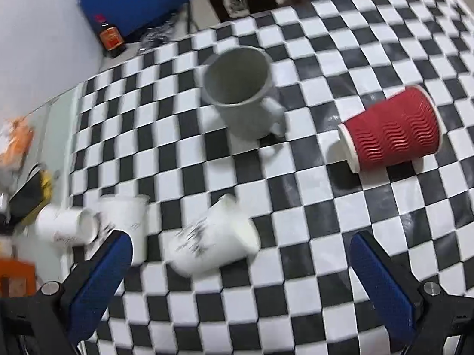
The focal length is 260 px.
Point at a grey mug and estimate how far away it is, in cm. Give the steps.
Location: (238, 85)
Edge pixels: (230, 49), (254, 139)
Apparent size = √((254 − 230)² + (139 − 49)²) = 93 px
Physical size ≈ 13.3 cm
Distance = focal length × physical size / apparent size = 260 × 13.3 / 93 = 37.2 cm
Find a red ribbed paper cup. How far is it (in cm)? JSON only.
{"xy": [403, 128], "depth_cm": 27.1}
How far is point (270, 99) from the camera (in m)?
0.31
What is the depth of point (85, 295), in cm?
7.3
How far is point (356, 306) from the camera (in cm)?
27.5
